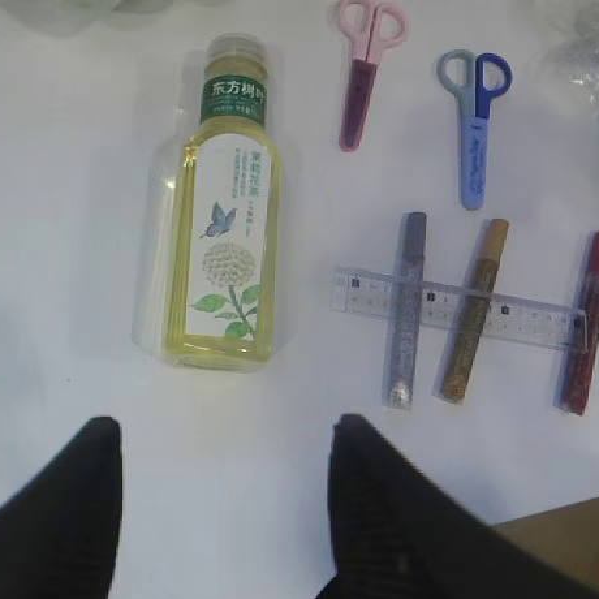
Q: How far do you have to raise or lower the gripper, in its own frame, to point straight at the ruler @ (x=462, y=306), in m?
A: down by 0.085m
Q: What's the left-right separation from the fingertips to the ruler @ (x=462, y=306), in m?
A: right by 0.155m
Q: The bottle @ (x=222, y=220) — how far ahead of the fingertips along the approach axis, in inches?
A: 9.4in
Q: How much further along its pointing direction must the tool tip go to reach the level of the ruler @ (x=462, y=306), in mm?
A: 283mm
